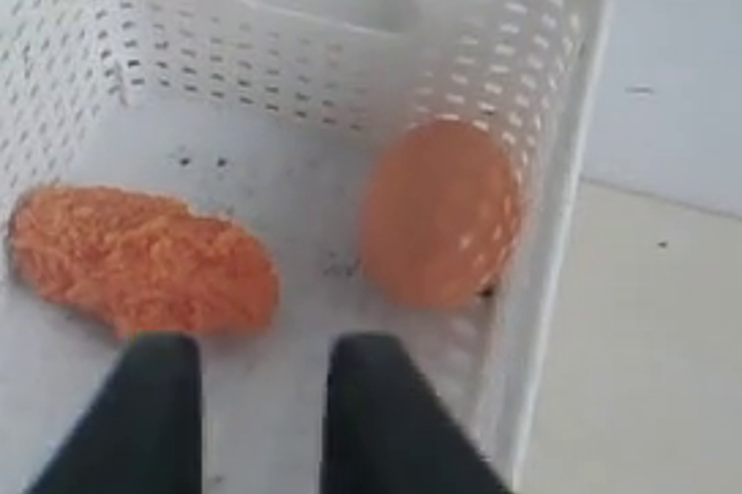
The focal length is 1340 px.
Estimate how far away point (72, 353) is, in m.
0.36
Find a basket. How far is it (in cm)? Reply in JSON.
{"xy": [216, 42], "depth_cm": 38.9}
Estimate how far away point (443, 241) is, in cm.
34.0
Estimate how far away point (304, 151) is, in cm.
39.7
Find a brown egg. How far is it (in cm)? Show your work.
Location: (440, 219)
Endpoints: (440, 121), (440, 309)
Span in the image = 309 - 121 = 188 px
Real span ≈ 5.0 cm
Distance = focal length · real span / span in the image = 1340 · 5.0 / 188 = 35.6 cm
